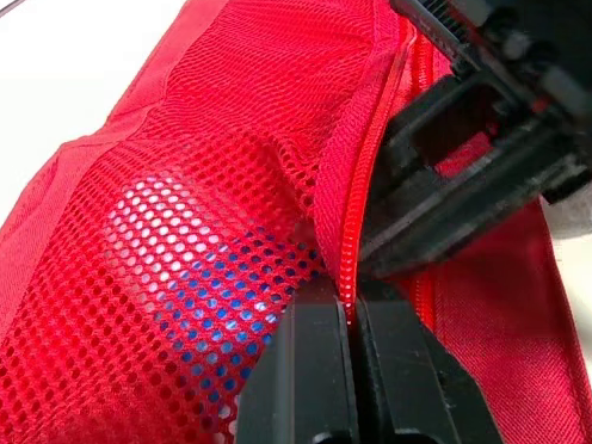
1. Give me the range from the camera to pixel (x=17, y=263). Round it. Reply in plain English.
Measured from the camera, pixel (x=17, y=263) is 0.14 metres away.
2. Judging from the image, how far is pixel (x=561, y=47) from pixel (x=224, y=415)? Round it. Reply in plain English.
Pixel (x=561, y=47) and pixel (x=224, y=415) sit about 0.10 metres from each other.
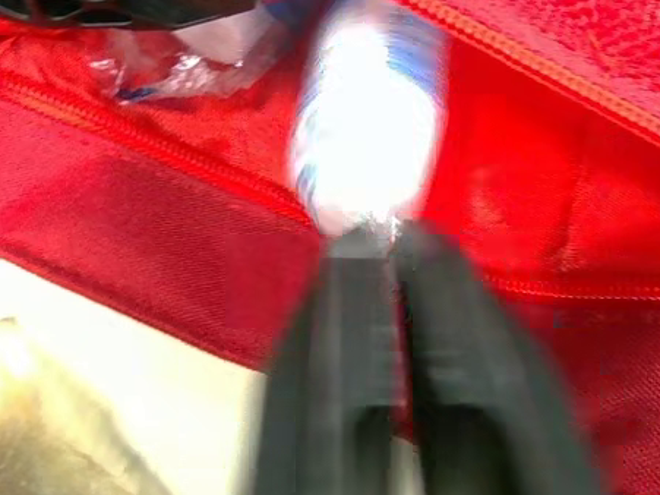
3. Give me the range from the camera to pixel (x=341, y=346). Round it. Reply in plain English.
Measured from the camera, pixel (x=341, y=346) is 0.07 metres away.
4. Judging from the image, how far is pixel (x=370, y=343) from pixel (x=31, y=283)? Round it. Reply in plain English.
Pixel (x=370, y=343) and pixel (x=31, y=283) sit about 0.10 metres from each other.
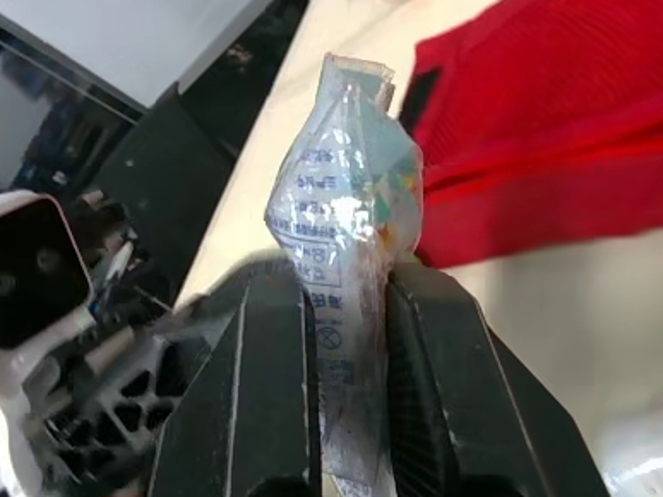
5. Give me the range from the camera to pixel (x=221, y=233). Round it. Reply in plain English.
Measured from the camera, pixel (x=221, y=233) is 0.68 metres away.
6. Judging from the image, how far is pixel (x=629, y=204) from pixel (x=312, y=215)? Round it. Reply in plain English.
Pixel (x=629, y=204) and pixel (x=312, y=215) sit about 0.22 metres from each other.
